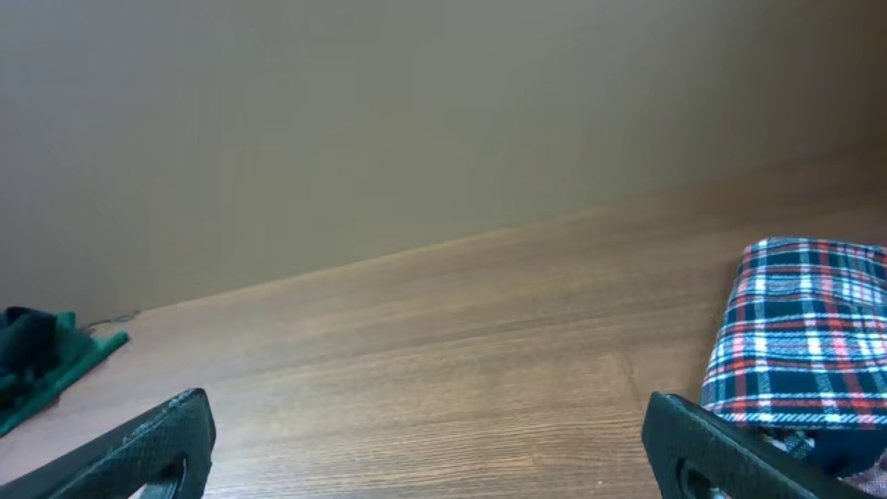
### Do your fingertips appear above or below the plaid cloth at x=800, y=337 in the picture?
below

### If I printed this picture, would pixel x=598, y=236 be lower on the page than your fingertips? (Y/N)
N

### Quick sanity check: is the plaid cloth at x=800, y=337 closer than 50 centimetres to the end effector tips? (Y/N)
Y

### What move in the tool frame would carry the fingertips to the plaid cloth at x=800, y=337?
right by 22.4 centimetres, then down by 9.5 centimetres, then forward by 15.9 centimetres

